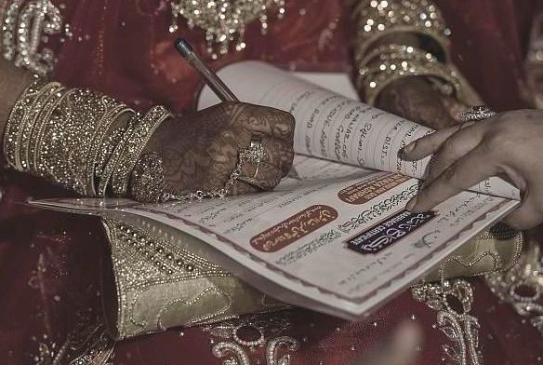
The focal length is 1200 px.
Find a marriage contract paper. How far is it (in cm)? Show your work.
Position in the image: (324, 208)
Edge pixels: (37, 204), (513, 208)
Apparent size = √((513 - 37)² + (208 - 204)²) = 476 px
Actual size ≈ 27.2 cm
Distance from the camera = focal length · actual size / apparent size = 1200 · 27.2 / 476 = 68.6 cm
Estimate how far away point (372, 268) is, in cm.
64.1
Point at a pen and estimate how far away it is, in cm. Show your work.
Position in the image: (213, 79)
Edge pixels: (176, 40), (298, 178)
Apparent size = √((298 - 176)² + (178 - 40)²) = 184 px
Actual size ≈ 11.7 cm
Distance from the camera = focal length · actual size / apparent size = 1200 · 11.7 / 184 = 76.3 cm
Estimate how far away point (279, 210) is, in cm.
68.9
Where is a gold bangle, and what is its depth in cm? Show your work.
Position in the image: (403, 68)
Edge pixels: (359, 70), (458, 74)
Apparent size = √((458 - 359)² + (74 - 70)²) = 99 px
Actual size ≈ 7.5 cm
Distance from the camera = focal length · actual size / apparent size = 1200 · 7.5 / 99 = 90.9 cm
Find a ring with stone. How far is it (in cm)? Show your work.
Position in the image: (253, 154)
Edge pixels: (253, 177), (255, 138)
Apparent size = √((255 - 253)² + (177 - 138)²) = 39 px
Actual size ≈ 2.4 cm
Distance from the camera = focal length · actual size / apparent size = 1200 · 2.4 / 39 = 73.8 cm
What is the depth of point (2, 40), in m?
0.82
